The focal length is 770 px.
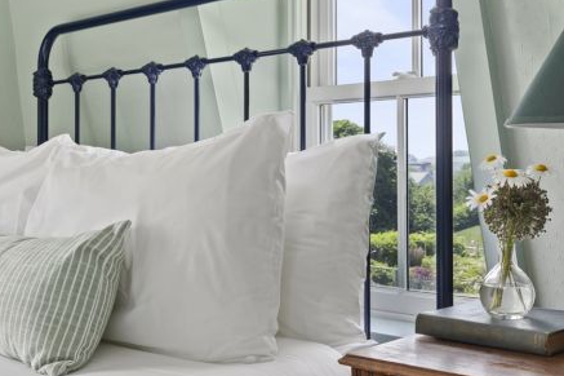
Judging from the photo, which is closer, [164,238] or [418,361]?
[418,361]

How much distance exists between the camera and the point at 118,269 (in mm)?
1463

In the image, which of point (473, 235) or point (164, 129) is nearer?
point (473, 235)

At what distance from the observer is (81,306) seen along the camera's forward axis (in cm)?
141

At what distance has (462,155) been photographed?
199 cm

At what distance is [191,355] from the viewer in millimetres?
1445

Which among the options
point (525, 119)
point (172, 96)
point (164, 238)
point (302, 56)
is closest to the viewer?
point (525, 119)

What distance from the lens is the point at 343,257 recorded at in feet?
5.14

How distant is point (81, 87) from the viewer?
8.63 ft

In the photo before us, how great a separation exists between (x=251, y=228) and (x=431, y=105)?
0.83m

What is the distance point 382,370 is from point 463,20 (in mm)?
848

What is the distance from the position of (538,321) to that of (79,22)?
1.79 m

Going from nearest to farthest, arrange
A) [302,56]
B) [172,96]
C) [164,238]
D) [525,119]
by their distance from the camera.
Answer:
[525,119] < [164,238] < [302,56] < [172,96]

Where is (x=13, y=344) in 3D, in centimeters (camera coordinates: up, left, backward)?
(-28, 49, -143)

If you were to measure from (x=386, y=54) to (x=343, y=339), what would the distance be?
92cm

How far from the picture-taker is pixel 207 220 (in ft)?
4.82

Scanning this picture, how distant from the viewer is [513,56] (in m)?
1.64

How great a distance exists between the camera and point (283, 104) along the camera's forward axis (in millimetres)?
2394

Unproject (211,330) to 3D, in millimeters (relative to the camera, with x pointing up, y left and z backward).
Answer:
(-259, 129, -1426)

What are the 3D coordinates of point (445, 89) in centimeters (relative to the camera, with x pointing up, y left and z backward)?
(21, -35, -163)

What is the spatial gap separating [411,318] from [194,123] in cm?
88

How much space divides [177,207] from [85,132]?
1.33 meters

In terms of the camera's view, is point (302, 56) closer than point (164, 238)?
No
